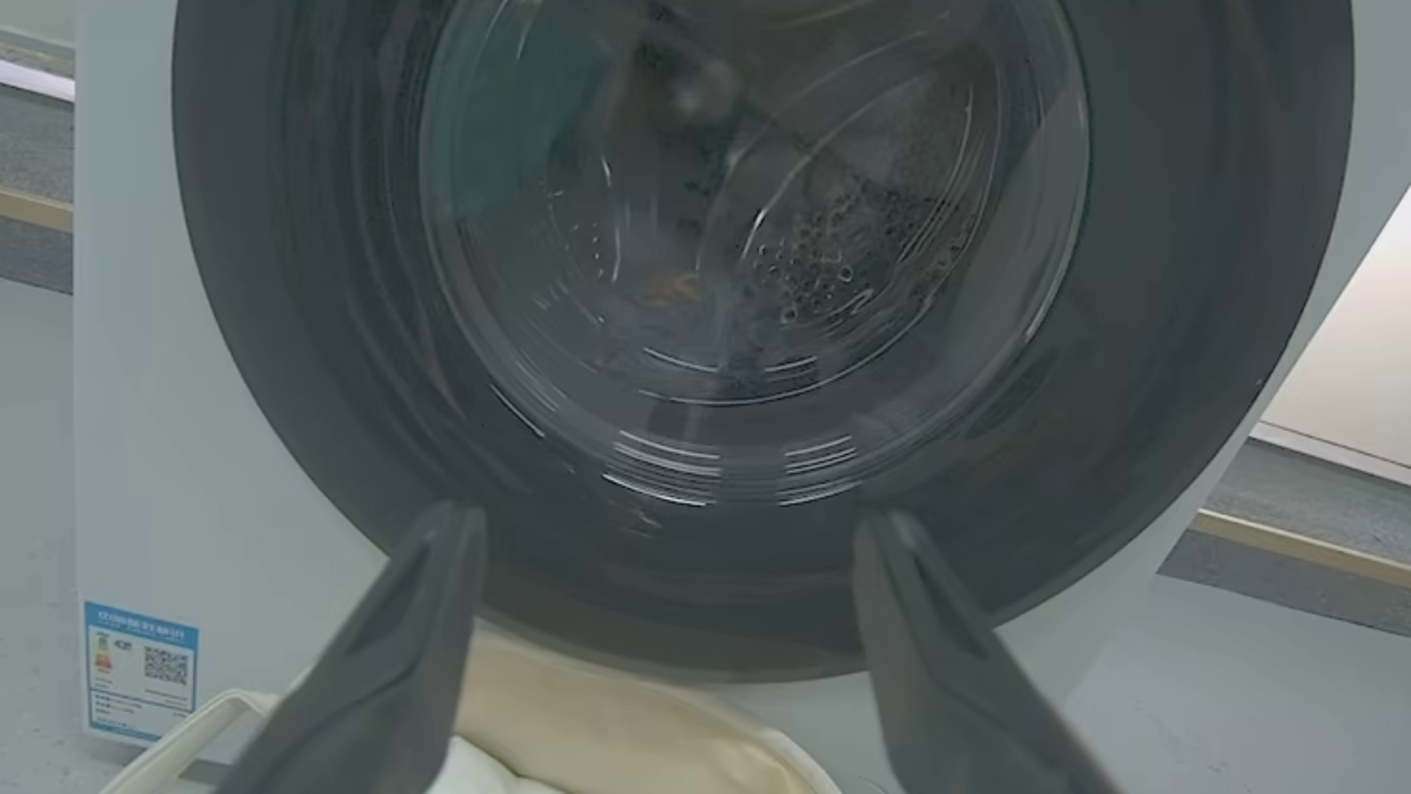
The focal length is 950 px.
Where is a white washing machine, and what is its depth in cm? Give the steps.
Position in the image: (752, 148)
Opposite edges: (77, 271), (1350, 271)
Size in pixels = 1350 - 77 = 1273 px
Physical size: about 62.6 cm
Depth = focal length * physical size / size in pixels = 950 * 62.6 / 1273 = 46.7 cm
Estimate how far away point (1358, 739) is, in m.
1.10
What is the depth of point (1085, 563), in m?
0.47
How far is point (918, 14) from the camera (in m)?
0.42
